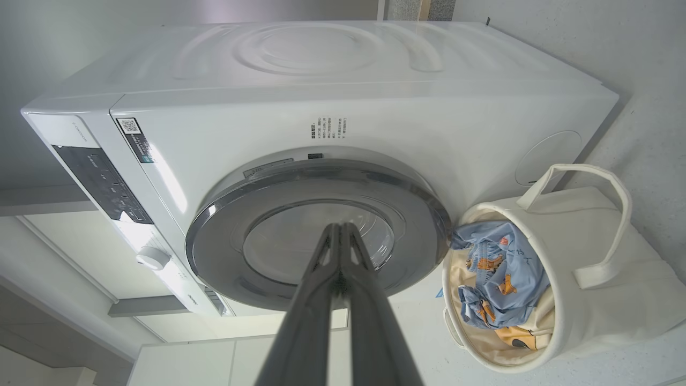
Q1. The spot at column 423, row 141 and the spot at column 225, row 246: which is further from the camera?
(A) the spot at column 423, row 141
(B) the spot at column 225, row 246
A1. (B)

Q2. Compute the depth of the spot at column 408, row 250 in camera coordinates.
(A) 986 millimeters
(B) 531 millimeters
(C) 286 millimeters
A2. (B)

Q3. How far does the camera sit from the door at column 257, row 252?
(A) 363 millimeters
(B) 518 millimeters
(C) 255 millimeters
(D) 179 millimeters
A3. (B)

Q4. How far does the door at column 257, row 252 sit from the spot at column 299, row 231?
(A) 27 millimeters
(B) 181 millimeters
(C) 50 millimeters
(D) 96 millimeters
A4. (D)

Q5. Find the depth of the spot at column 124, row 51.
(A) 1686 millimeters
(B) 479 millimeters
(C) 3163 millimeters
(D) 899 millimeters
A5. (B)

